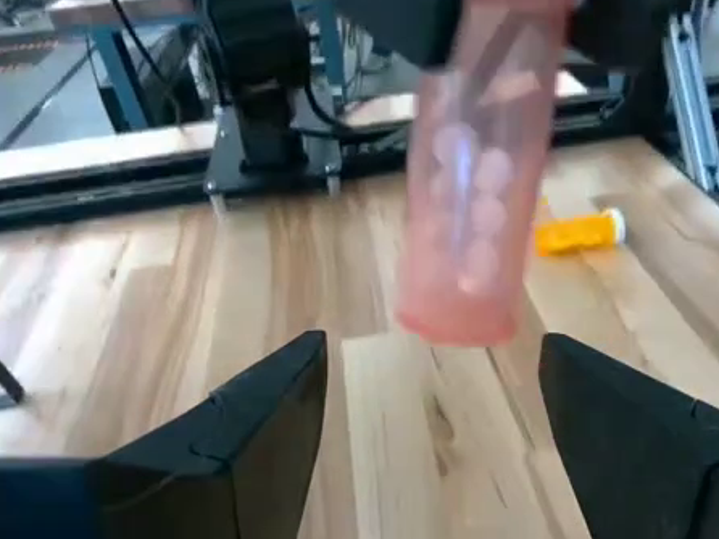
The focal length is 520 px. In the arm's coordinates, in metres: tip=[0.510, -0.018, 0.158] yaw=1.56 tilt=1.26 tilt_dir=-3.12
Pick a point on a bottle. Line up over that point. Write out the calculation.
Bottle: pixel (473, 183)
Where the gripper would land: (445, 358)
Offset right in the image ≈ 0.007 m
Offset up in the image ≈ 0.001 m
Image right, in the arm's axes = (cos(yaw), sin(yaw)) = (cos(1.56), sin(1.56)) = (0.011, 1.000)
Image up, in the arm's axes = (-sin(yaw), cos(yaw)) = (-1.000, 0.011)
Move = offset right × image right + offset up × image up = 0.007 × (0.011, 1.000) + 0.001 × (-1.000, 0.011) = (-0.001, 0.007) m
Goal = tip + move = (0.510, -0.018) + (-0.001, 0.007) = (0.509, -0.011) m
Length of the move = √((-0.001)² + 0.007²) = 0.007 m
Already lined up (within 0.02 m)? 0.007 < 0.02, so yes
